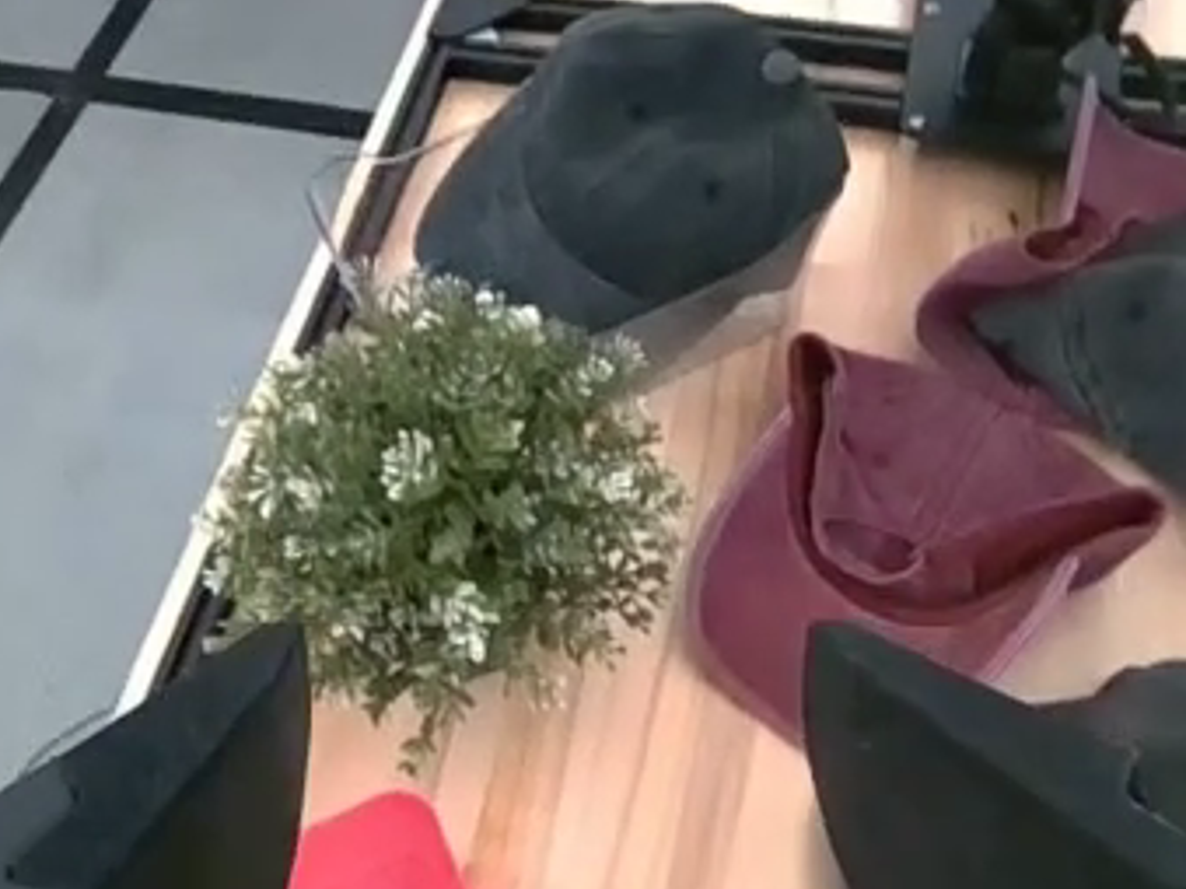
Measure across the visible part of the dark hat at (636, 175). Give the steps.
Physical span ≈ 17.8 cm
Edge pixels: (515, 91), (782, 277)
Apparent span = √((782 − 515)² + (277 − 91)²) = 325 px
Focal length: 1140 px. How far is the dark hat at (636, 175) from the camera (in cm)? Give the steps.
Depth = focal length × physical span / apparent span = 1140 × 17.8 / 325 = 62.4 cm
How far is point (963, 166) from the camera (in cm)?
71.5
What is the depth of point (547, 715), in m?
0.565
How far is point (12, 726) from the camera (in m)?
1.490
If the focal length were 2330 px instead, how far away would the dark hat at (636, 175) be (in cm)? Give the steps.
Depth = focal length × physical span / apparent span = 2330 × 17.8 / 325 = 127.6 cm
